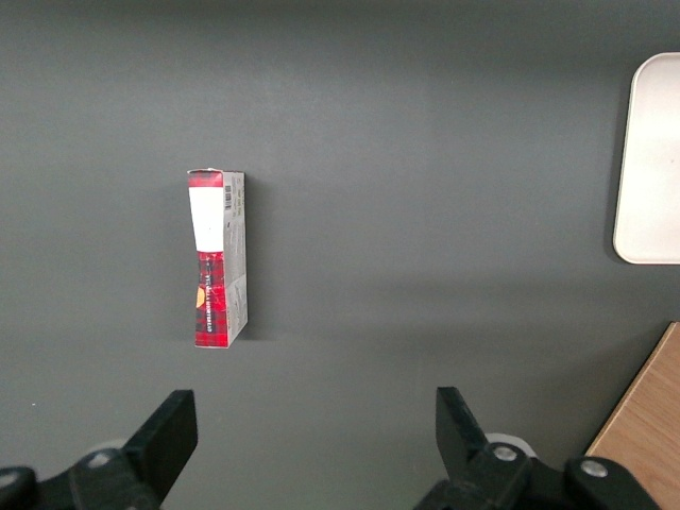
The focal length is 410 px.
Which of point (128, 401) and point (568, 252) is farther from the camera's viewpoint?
point (128, 401)

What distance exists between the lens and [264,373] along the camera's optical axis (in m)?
0.582

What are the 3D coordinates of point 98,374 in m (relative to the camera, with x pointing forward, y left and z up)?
(0.580, 0.346, -0.161)

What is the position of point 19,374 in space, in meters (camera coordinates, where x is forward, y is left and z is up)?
(0.579, 0.457, -0.161)

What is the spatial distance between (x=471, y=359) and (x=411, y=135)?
12.53 inches

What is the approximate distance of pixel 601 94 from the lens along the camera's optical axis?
20.22 inches

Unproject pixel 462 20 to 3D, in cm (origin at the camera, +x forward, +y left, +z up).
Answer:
(49.6, -14.5, 29.1)

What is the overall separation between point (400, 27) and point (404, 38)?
0.014 metres

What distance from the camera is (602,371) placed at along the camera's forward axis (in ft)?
1.912

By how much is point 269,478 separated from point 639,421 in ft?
1.708

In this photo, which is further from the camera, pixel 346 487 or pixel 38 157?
pixel 346 487

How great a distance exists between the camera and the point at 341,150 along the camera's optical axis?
0.527 m

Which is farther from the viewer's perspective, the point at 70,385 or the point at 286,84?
the point at 70,385

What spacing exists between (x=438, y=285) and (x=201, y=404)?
1.265ft

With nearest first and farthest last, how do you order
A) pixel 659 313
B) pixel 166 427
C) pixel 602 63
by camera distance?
1. pixel 166 427
2. pixel 602 63
3. pixel 659 313

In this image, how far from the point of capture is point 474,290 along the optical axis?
0.561 m

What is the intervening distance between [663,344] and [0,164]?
0.843 m

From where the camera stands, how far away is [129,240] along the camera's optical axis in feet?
1.790

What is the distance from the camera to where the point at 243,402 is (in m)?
0.590

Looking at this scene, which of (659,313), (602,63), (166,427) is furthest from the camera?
(659,313)

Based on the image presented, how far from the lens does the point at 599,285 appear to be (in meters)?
0.561

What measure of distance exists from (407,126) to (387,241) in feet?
0.488

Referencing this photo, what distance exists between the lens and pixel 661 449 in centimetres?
50.9
